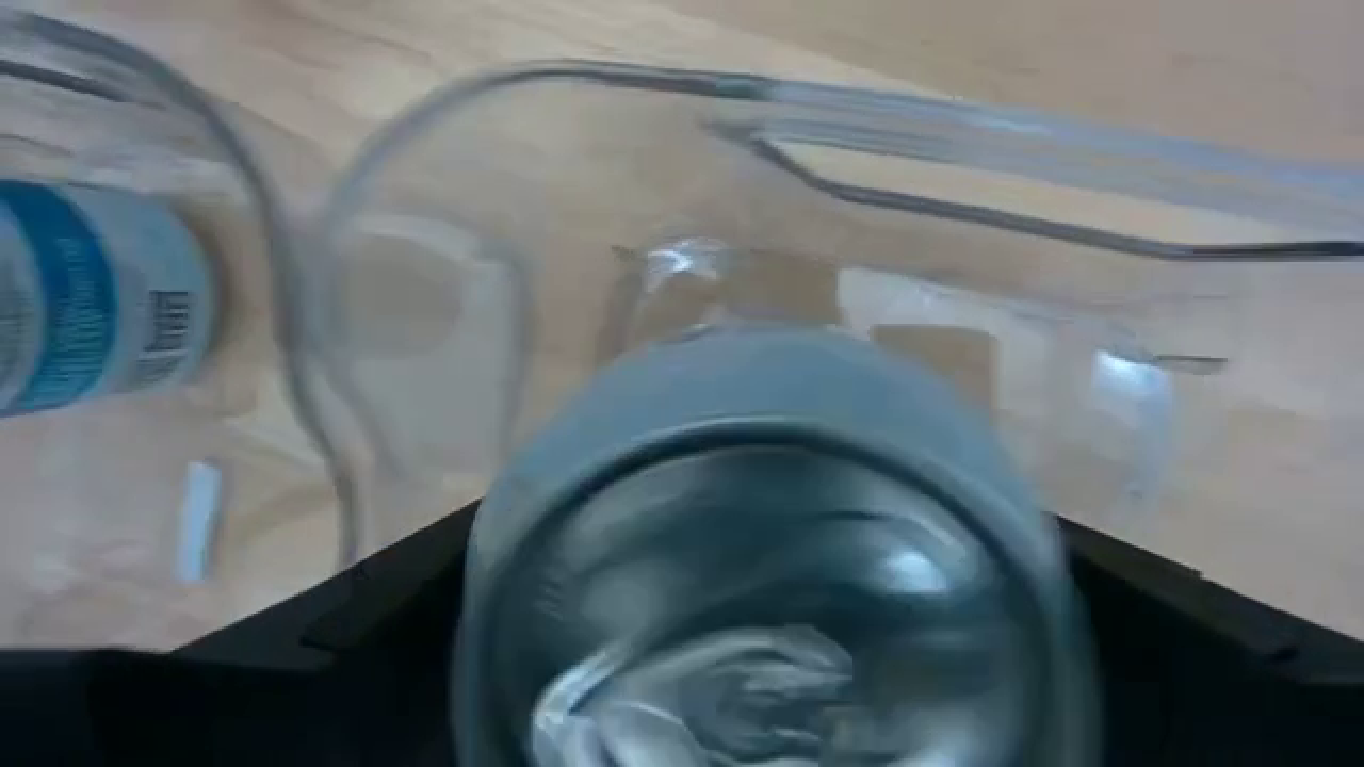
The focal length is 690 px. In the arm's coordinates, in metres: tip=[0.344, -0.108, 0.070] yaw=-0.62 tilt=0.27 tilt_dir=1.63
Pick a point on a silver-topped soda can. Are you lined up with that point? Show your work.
Silver-topped soda can: at (764, 565)
Spot straight below the gripper: (751, 504)
Error right in the image ~ 0.004 m
Error up in the image ~ 0.008 m (measured in the arm's xy plane; from this camera angle, the point appears below the landing spot)
Image right, in the arm's axes = (cos(yaw), sin(yaw)) = (cos(-0.62), sin(-0.62)) = (0.814, -0.581)
Image up, in the arm's axes = (-sin(yaw), cos(yaw)) = (0.581, 0.814)
Move = error right * image right + error up * image up = 0.004 * (0.814, -0.581) + 0.008 * (0.581, 0.814) = (0.008, 0.004) m
New position = tip + move = (0.344, -0.108) + (0.008, 0.004) = (0.352, -0.104) m
Length of the move = sqrt(0.008**2 + 0.004**2) = 0.009 m
Lined up (within 0.02 m)? 0.009 < 0.02, so yes
